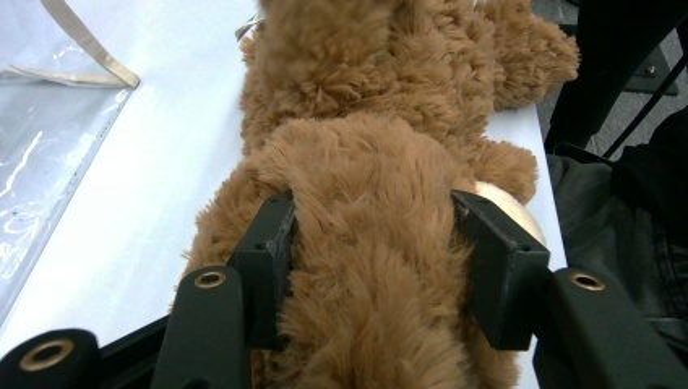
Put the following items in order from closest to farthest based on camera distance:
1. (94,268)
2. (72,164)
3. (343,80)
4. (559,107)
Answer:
(343,80) → (94,268) → (72,164) → (559,107)

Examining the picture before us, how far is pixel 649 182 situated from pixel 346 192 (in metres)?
0.29

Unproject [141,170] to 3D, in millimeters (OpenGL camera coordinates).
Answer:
(-137, 16, -237)

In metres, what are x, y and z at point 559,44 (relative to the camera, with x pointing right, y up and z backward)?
(0.130, 0.091, -0.212)

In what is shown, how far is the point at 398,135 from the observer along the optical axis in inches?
4.76

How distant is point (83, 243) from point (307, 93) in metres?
0.17

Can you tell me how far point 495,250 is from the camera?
77 millimetres

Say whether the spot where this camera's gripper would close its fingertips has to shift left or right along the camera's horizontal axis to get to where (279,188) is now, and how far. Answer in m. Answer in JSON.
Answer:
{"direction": "left", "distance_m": 0.030}

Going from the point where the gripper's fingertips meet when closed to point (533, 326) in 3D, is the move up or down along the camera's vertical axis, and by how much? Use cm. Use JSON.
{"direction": "down", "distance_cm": 2.0}

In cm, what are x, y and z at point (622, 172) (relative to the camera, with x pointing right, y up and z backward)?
(24.0, 1.9, -30.2)

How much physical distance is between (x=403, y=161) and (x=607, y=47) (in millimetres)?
408

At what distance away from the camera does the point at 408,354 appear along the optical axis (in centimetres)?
7.2

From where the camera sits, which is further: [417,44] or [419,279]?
[417,44]

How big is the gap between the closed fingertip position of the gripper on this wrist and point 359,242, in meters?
0.03

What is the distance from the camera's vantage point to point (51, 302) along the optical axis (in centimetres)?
19.8

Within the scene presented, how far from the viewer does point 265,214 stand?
0.09m

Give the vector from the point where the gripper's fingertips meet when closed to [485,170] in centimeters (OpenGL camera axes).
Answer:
(6.1, 1.9, -6.1)

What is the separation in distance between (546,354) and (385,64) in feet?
0.44

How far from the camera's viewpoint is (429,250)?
0.09 meters

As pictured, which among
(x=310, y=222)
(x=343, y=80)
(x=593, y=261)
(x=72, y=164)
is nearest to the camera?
(x=310, y=222)

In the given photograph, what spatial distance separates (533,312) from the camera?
73 millimetres

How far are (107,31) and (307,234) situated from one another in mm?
332

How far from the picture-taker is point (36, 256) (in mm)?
211

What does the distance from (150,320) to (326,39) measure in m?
0.17

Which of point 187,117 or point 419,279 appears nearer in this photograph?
point 419,279

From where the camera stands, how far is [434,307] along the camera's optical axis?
0.08 m
